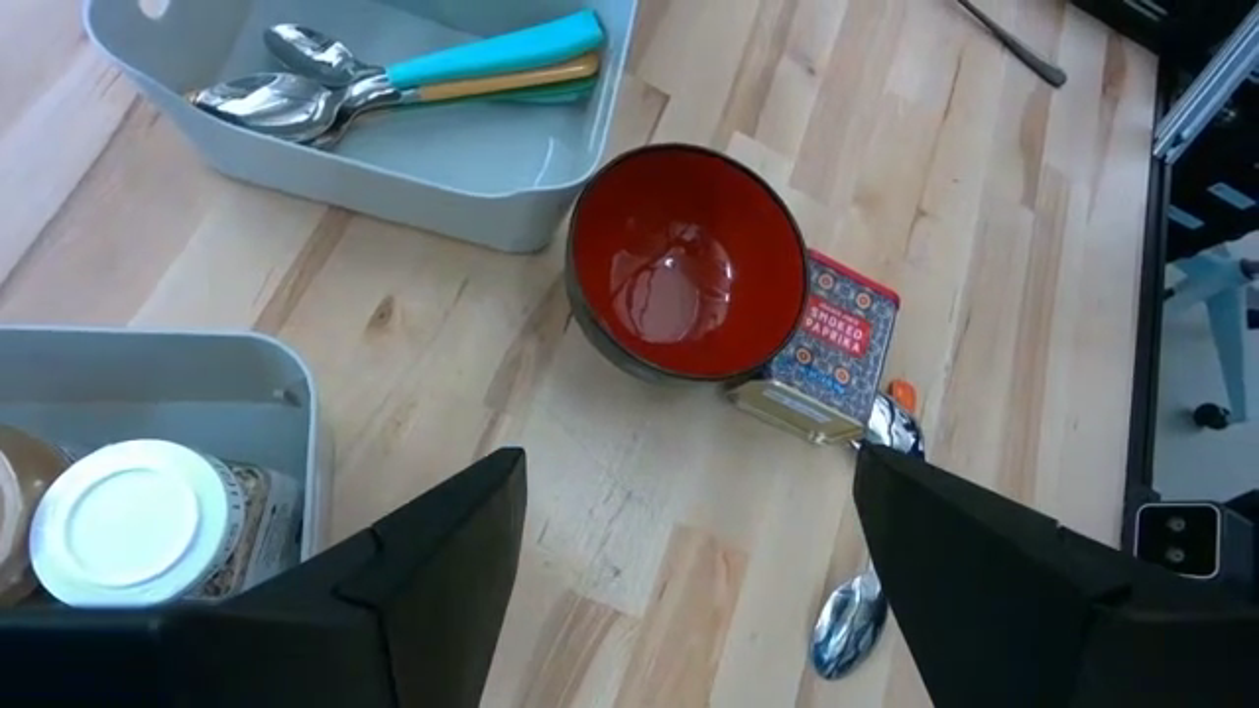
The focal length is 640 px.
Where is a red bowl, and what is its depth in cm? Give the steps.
Position in the image: (689, 262)
Opposite edges: (569, 263), (805, 263)
Apparent size = 805 - 569 = 236 px
Real size ≈ 11.1 cm
Distance from the camera = focal length × real size / apparent size = 640 × 11.1 / 236 = 30.1 cm
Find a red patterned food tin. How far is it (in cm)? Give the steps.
Position in the image: (811, 392)
Opposite edges: (788, 427), (867, 278)
Apparent size = √((867 - 788)² + (427 - 278)²) = 169 px
Real size ≈ 8.8 cm
Distance from the camera = focal length × real size / apparent size = 640 × 8.8 / 169 = 33.3 cm
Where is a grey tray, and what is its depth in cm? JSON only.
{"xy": [469, 170], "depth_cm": 33.5}
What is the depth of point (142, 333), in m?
0.206
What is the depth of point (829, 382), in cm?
30.9
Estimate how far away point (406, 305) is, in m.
0.310
